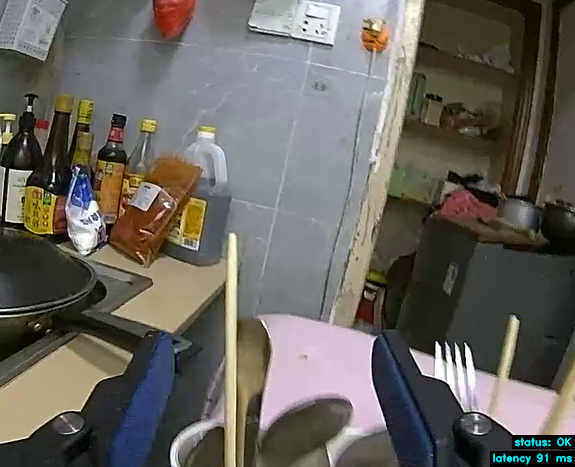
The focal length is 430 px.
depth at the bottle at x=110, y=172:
79.2 cm
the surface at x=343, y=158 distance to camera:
81.2 cm
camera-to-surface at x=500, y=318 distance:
118.1 cm
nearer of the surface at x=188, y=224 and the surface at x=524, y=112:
the surface at x=188, y=224
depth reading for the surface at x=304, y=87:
79.3 cm
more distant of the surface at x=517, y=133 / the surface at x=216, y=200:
the surface at x=517, y=133
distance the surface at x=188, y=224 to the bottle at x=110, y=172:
20.5 cm
